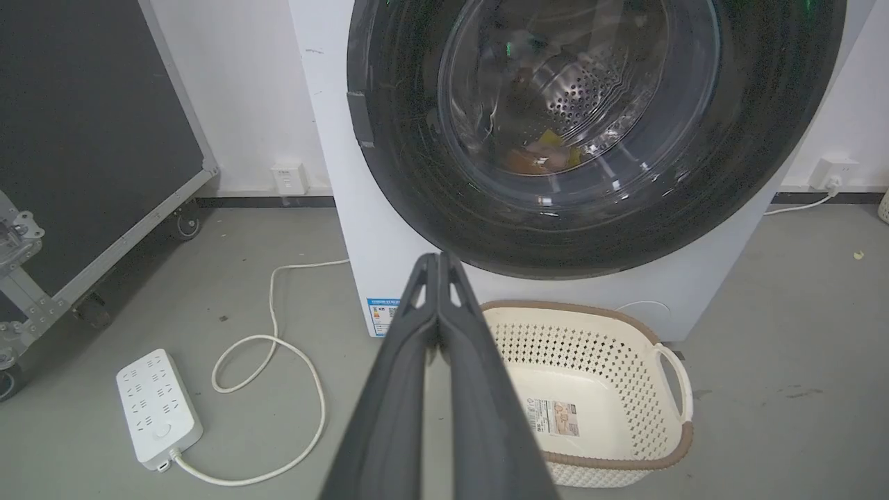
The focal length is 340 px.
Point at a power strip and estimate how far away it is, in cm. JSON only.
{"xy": [164, 426], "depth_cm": 55.8}
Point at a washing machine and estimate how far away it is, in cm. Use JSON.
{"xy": [563, 134], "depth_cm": 44.4}
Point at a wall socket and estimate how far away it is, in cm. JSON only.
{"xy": [288, 174], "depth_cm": 107.5}
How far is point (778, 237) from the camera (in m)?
0.89
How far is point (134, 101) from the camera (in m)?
0.80
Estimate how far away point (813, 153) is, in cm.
92.8
